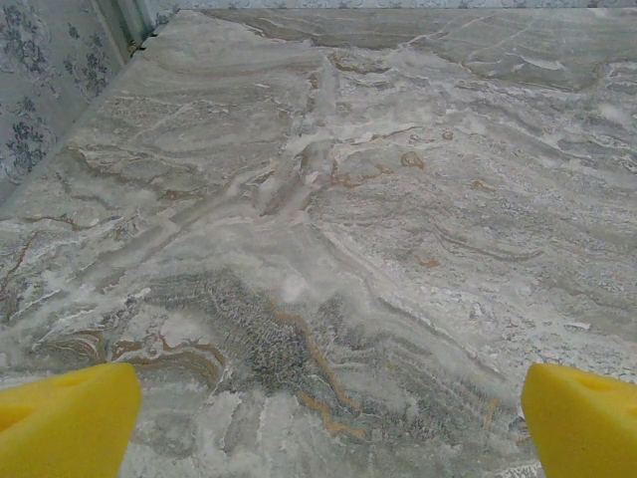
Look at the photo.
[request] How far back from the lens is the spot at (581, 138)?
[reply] Roughly 238 mm from the viewpoint.
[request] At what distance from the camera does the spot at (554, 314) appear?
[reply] Close to 168 mm.
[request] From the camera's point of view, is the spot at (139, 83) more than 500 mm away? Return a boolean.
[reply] false
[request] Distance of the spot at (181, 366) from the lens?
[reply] 163 mm from the camera.
